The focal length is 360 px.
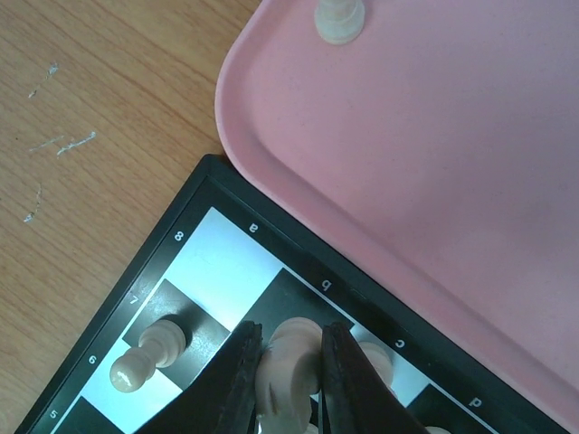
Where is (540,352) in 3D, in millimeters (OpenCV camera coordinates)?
(89, 48, 125)

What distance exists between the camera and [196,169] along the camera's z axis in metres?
0.13

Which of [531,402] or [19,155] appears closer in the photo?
[531,402]

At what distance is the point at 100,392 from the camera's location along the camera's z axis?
139 millimetres

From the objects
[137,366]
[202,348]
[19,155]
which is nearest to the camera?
[137,366]

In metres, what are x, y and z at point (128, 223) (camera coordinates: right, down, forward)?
(-0.068, 0.003, 0.149)

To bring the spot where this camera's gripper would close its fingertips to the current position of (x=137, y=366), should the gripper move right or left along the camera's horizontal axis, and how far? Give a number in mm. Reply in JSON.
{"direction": "left", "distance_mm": 49}

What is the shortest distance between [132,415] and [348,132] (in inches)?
5.41

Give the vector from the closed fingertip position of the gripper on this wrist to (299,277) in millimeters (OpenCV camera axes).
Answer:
(2, -13, 27)

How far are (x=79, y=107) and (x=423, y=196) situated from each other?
0.470 feet

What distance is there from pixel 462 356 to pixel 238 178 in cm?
9.7

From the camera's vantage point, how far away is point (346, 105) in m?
0.13

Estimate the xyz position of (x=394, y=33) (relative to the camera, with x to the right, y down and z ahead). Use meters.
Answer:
(0.037, -0.064, 0.123)

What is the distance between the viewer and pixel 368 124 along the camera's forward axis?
0.418 ft

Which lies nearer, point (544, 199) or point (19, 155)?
point (544, 199)

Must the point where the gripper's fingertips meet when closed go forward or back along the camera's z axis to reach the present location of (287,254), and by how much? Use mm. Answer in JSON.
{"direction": "forward", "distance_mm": 27}

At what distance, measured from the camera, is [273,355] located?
8.2 centimetres

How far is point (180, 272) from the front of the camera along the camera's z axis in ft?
0.42

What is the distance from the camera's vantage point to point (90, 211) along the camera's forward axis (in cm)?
15.1

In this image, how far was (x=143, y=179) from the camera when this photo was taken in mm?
146

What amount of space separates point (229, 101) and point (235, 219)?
0.138 ft

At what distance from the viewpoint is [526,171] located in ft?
0.40

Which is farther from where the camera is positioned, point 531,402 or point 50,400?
point 50,400

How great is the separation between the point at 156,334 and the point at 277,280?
47mm

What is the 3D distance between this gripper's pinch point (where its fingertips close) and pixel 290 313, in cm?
2.9

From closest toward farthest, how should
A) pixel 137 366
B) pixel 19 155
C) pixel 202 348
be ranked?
pixel 137 366, pixel 202 348, pixel 19 155
